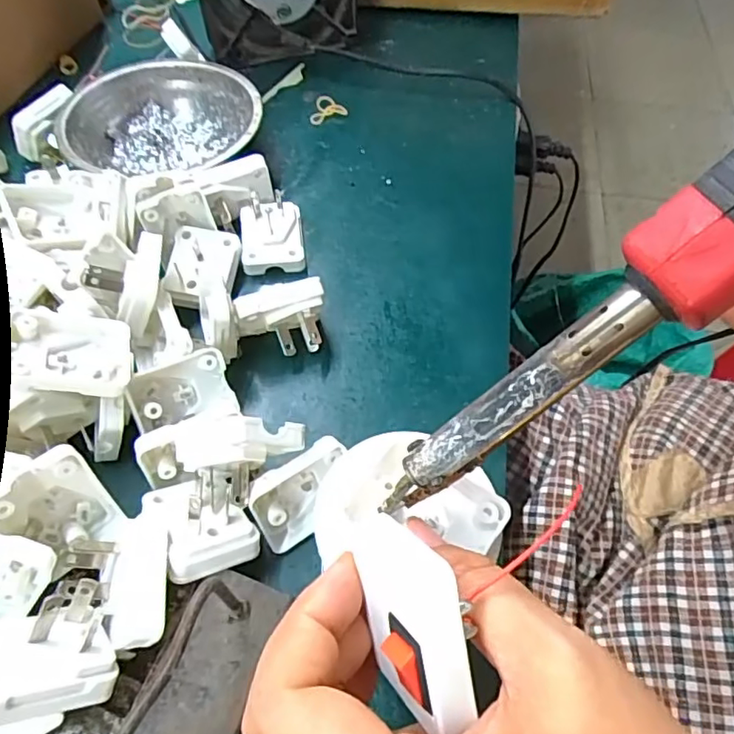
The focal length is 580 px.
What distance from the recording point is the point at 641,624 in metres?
0.285

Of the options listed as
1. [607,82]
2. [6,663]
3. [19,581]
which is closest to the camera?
[6,663]

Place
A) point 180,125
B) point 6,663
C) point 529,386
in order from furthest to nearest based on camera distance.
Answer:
point 180,125 → point 6,663 → point 529,386

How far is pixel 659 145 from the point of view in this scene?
1.610 metres

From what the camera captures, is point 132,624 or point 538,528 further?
point 538,528

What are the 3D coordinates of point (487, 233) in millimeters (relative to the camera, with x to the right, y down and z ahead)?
(78, -86, 373)

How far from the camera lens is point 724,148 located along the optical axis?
167.3 cm

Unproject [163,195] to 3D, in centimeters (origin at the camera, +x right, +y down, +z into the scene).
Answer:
(-11.3, -9.5, 32.3)

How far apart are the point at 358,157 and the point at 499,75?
0.464ft

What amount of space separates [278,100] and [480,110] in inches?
6.10

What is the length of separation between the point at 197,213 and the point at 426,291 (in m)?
0.141

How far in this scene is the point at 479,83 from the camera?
1.447 ft

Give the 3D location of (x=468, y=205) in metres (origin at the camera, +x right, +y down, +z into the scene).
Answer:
(0.068, -0.109, 0.389)

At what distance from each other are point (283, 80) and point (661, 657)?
45.3cm

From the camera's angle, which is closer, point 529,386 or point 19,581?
point 529,386

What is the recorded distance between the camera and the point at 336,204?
1.270ft

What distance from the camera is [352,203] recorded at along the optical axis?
1.266 feet

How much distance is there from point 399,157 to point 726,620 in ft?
1.108

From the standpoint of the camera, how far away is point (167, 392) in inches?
11.30

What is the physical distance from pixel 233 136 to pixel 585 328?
0.336 m

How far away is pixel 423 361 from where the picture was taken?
0.320 metres

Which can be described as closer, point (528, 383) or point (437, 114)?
point (528, 383)

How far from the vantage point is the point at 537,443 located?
35.8 cm
